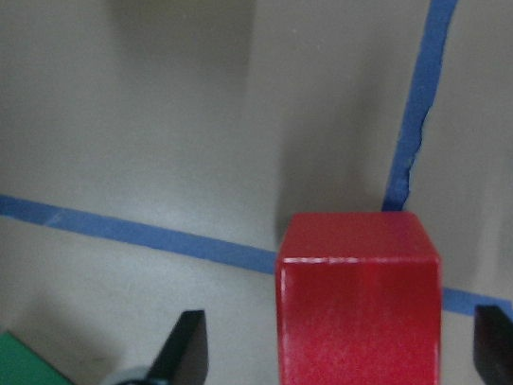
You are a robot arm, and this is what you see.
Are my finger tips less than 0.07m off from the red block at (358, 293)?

yes

